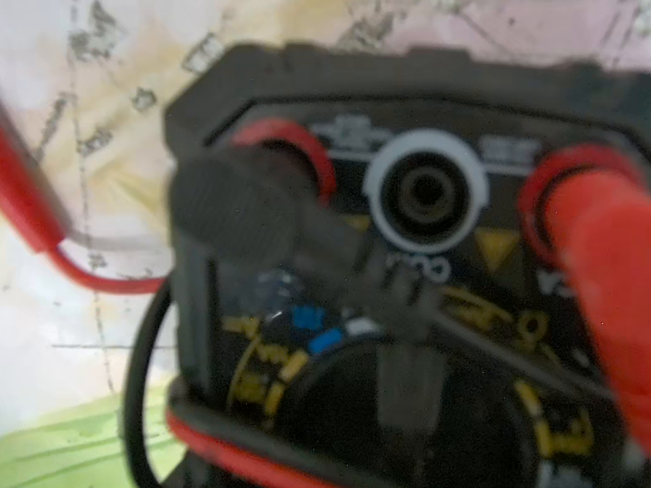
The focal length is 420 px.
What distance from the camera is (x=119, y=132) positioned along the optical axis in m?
0.086

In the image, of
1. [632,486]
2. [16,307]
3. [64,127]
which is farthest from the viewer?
[16,307]

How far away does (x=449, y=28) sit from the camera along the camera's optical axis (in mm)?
65

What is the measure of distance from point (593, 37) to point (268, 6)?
0.178 feet

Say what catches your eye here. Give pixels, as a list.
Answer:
- black multimeter (417, 340)

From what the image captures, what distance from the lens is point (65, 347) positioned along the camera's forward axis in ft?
0.378

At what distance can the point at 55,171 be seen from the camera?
0.303 ft

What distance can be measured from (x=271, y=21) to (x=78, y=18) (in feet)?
0.111

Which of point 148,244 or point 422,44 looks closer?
point 422,44

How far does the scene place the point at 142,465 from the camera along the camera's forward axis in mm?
73

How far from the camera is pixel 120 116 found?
0.276 feet

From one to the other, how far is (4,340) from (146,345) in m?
0.066

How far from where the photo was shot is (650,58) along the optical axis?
6.1 cm

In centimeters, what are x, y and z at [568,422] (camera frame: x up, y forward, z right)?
(-2.3, 5.4, 3.3)

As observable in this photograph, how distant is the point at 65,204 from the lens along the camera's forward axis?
96 millimetres

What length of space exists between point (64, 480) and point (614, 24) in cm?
17.7

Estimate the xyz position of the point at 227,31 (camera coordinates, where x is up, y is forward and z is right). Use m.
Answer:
(0.034, 0.073, -0.016)

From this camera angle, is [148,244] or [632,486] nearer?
[632,486]
